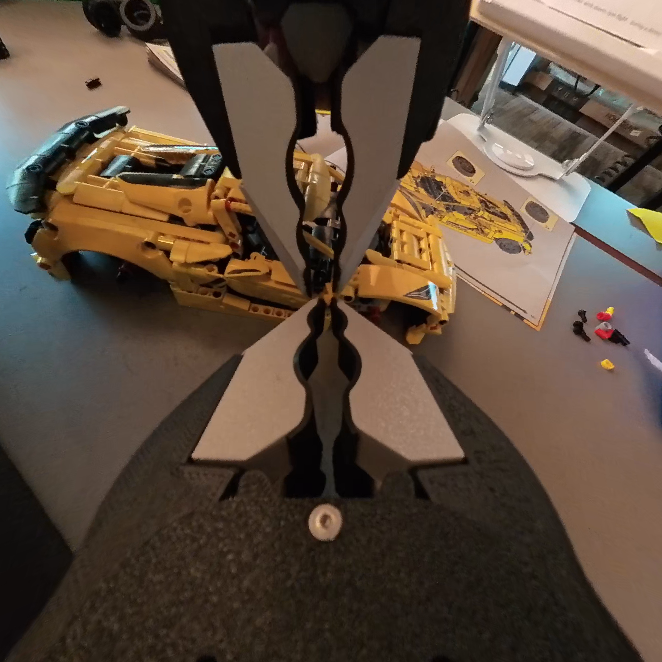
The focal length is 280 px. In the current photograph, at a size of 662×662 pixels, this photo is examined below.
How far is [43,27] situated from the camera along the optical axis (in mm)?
325

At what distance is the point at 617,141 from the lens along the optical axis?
254.3 centimetres

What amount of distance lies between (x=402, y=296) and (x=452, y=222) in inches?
6.93

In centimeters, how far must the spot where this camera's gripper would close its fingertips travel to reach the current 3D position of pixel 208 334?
8.5

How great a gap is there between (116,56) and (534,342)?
1.797ft

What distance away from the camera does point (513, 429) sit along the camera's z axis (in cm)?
18.9

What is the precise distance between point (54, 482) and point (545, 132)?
358.4cm

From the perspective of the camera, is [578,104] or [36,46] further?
[578,104]

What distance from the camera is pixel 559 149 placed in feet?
7.722

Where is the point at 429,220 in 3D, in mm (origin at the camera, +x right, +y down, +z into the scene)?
(81, -91, 229)

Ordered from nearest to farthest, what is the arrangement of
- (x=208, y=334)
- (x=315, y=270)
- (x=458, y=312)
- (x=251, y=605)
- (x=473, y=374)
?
(x=251, y=605) → (x=315, y=270) → (x=208, y=334) → (x=473, y=374) → (x=458, y=312)

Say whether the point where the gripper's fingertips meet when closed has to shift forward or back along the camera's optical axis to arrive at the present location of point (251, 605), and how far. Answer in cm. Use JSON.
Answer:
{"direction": "back", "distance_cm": 11.2}

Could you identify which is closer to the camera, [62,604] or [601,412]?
[62,604]

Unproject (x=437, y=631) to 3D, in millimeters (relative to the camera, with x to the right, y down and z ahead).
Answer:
(15, 42, 38)

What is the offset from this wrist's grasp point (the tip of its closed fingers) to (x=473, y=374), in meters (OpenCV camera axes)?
(0.106, 0.047, 0.052)

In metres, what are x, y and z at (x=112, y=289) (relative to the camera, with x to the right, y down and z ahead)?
(-0.142, -0.027, 0.181)

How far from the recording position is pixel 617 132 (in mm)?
2518

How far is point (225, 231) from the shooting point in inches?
6.30

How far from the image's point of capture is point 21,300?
16.5 cm

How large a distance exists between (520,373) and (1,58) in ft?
1.873

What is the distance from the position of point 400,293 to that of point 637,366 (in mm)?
246

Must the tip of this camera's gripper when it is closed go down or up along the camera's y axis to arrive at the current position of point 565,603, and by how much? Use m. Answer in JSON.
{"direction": "down", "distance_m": 0.058}

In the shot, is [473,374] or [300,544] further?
[473,374]

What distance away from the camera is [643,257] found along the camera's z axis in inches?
13.44

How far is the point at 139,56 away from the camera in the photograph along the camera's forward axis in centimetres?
33.8

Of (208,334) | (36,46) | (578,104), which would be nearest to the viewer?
(208,334)

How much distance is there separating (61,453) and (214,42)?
18.2 cm
